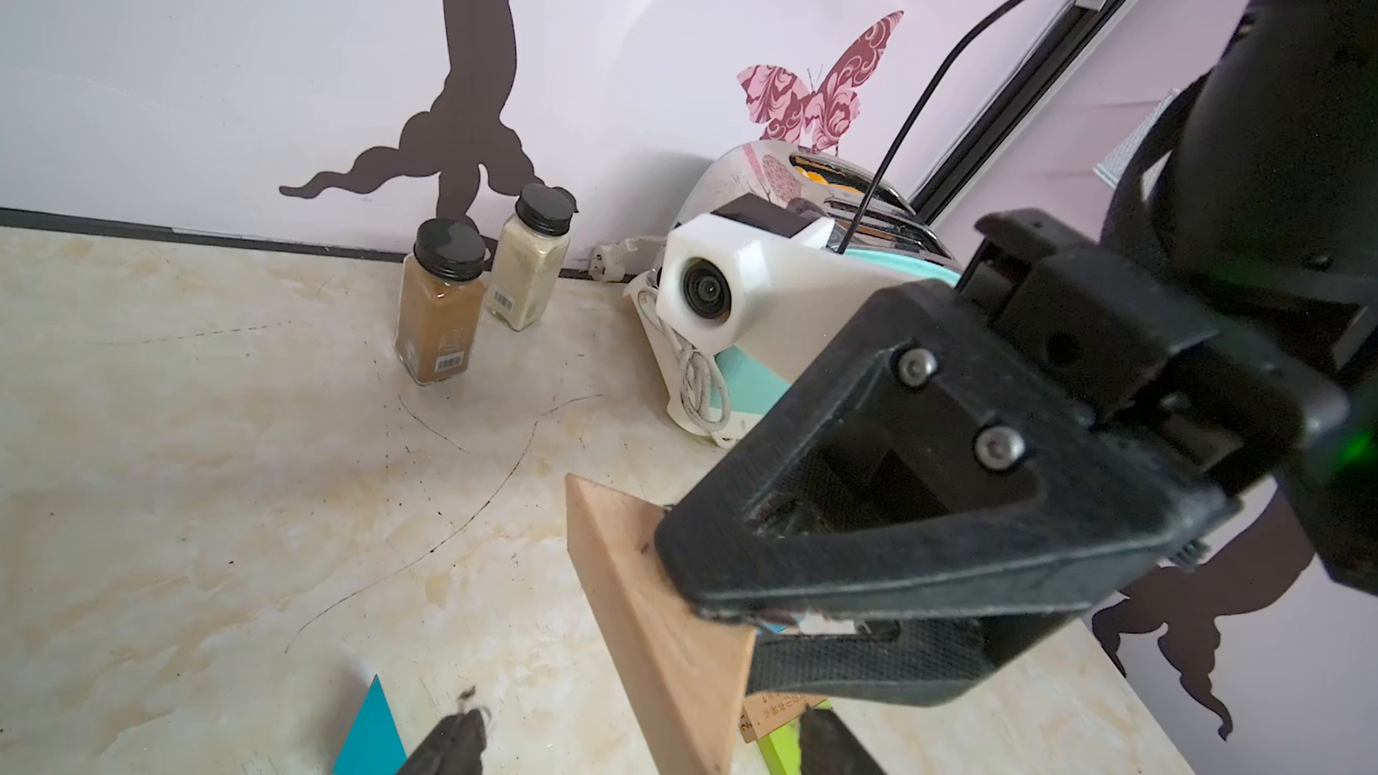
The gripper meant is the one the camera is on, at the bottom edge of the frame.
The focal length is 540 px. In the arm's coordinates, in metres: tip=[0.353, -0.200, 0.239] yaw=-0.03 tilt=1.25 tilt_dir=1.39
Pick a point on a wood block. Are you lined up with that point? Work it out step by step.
Wood block: at (682, 661)
Going straight down, the gripper lands at: (630, 744)
Offset right in the picture ≈ -0.002 m
Offset up in the picture ≈ 0.005 m
Picture right, in the arm's axes = (cos(yaw), sin(yaw)) = (cos(-0.03), sin(-0.03)) = (1.000, -0.030)
Picture up, in the arm's axes = (-sin(yaw), cos(yaw)) = (0.030, 1.000)
Move = offset right × picture right + offset up × picture up = -0.002 × (1.000, -0.030) + 0.005 × (0.030, 1.000) = (-0.002, 0.005) m
Target = tip + move = (0.353, -0.200) + (-0.002, 0.005) = (0.351, -0.195) m
Distance to move = √((-0.002)² + 0.005²) = 0.005 m
Lined up (within 0.02 m)? 0.005 < 0.02, so yes
